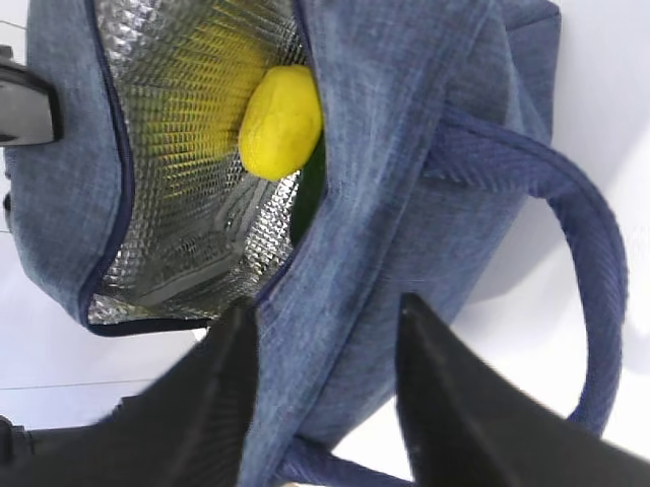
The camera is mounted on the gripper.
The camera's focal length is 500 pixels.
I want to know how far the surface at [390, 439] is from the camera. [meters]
0.309 meters.

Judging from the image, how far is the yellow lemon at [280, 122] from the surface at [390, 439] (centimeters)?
20.3 centimeters.

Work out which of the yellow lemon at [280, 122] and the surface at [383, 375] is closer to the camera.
The surface at [383, 375].

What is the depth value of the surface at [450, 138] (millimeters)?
128 millimeters.

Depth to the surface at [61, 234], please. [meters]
0.205 meters.

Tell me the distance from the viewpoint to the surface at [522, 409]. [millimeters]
73 millimeters.

